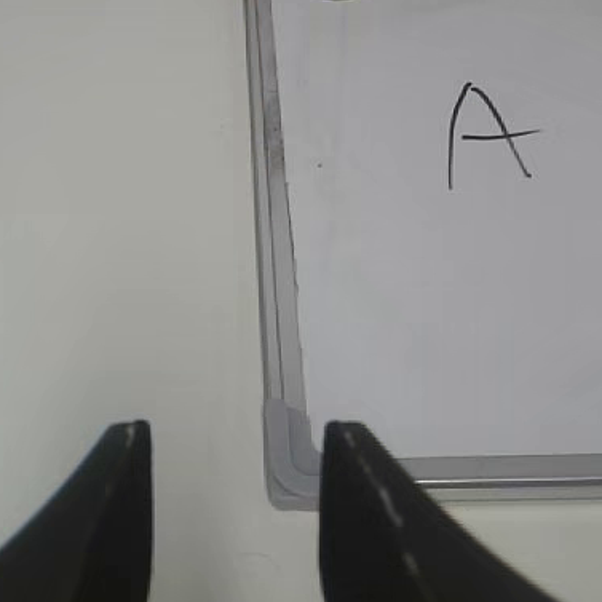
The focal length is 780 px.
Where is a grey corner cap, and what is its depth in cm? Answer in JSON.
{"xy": [291, 455], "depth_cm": 35.7}
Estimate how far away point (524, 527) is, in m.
0.34
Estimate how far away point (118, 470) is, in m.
0.10
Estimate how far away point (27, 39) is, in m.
0.56
